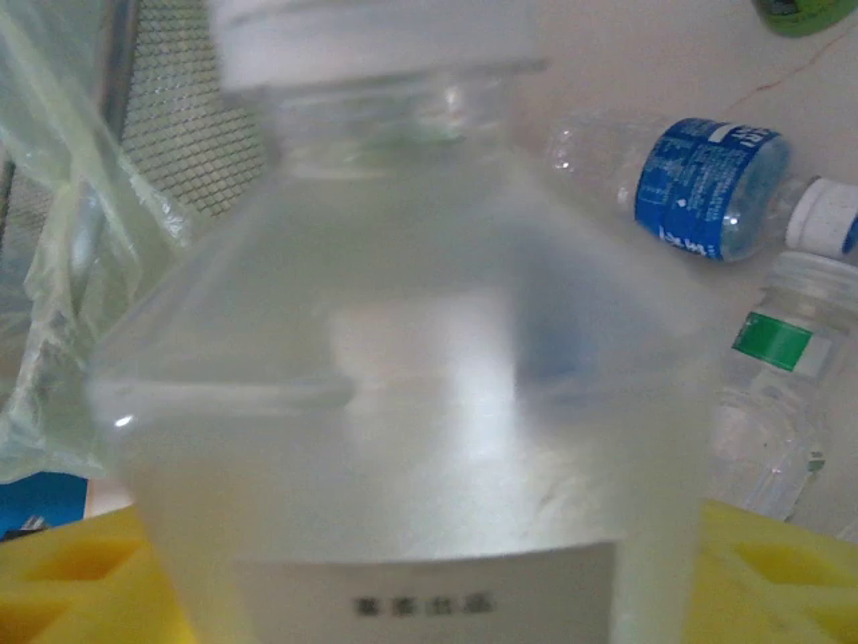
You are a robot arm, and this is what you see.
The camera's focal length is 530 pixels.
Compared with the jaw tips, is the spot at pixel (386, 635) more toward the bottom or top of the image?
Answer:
Bottom
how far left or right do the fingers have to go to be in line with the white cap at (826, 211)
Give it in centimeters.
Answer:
right: 16.4
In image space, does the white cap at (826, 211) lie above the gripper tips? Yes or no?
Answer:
Yes
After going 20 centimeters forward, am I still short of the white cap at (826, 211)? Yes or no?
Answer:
No
